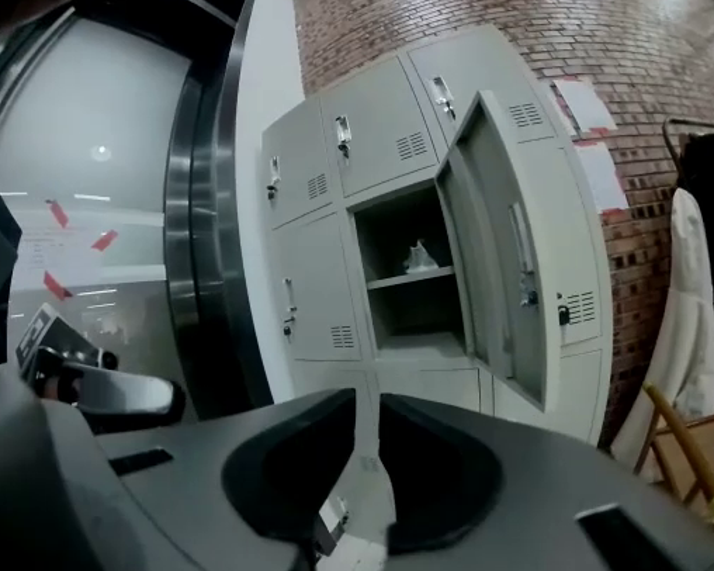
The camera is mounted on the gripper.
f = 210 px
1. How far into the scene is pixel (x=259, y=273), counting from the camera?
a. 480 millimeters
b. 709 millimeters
b
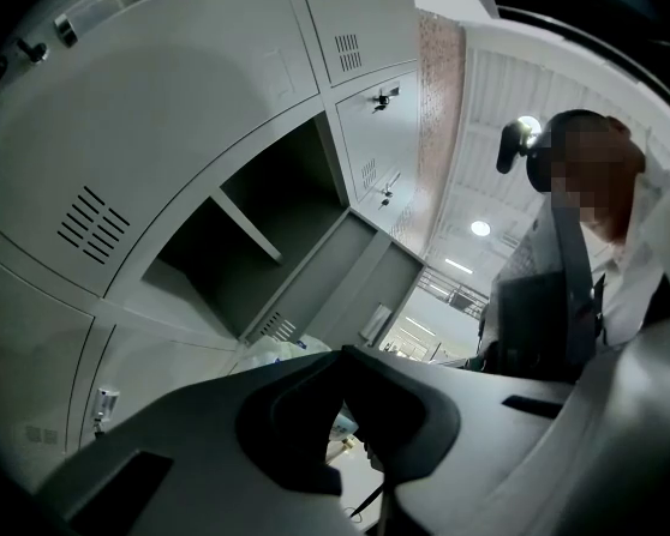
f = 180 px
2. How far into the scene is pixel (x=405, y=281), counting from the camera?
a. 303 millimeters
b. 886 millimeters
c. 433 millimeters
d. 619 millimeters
c
